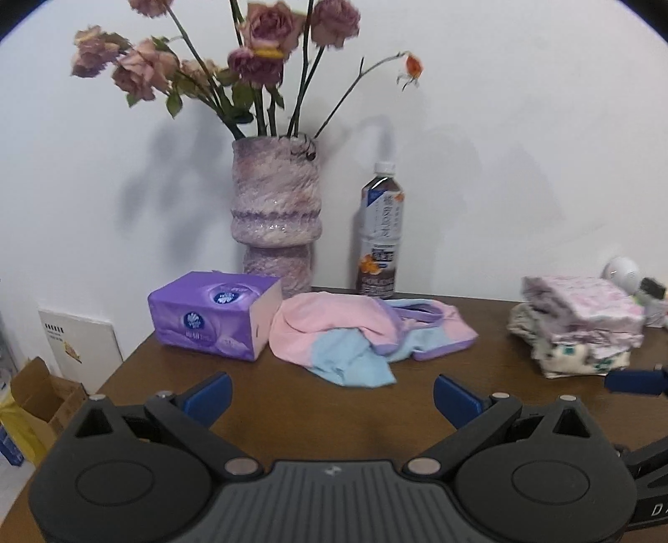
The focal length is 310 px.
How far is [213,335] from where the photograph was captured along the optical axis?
32.0 centimetres

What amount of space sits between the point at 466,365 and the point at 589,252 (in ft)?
1.388

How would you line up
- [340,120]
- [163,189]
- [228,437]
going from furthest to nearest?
[163,189] → [340,120] → [228,437]

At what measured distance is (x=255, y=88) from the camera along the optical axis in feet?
0.968

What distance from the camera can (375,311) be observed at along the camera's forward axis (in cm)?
40.0

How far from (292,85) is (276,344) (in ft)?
1.337

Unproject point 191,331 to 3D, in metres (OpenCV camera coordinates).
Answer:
(-0.160, 0.032, 0.323)

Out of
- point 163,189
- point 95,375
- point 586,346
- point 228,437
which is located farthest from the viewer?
point 95,375

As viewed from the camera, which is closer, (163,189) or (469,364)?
(469,364)

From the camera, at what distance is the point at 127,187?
513mm

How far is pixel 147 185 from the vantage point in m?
0.509

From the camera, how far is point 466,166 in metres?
0.447

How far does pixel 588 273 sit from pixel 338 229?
1.731 ft

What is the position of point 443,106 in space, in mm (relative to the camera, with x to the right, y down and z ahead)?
(177, -319, 410)

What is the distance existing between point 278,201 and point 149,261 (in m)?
0.379

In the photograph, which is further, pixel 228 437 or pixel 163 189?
pixel 163 189

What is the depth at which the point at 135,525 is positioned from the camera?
0.036 m

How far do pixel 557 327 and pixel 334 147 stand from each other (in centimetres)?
41.7

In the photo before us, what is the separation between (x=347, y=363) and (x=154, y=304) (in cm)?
23.0

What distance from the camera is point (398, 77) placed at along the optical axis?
0.397 metres

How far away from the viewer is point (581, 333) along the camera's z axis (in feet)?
0.905

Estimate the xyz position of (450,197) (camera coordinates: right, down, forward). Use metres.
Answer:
(0.193, -0.176, 0.473)

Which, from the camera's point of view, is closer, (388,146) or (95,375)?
(388,146)
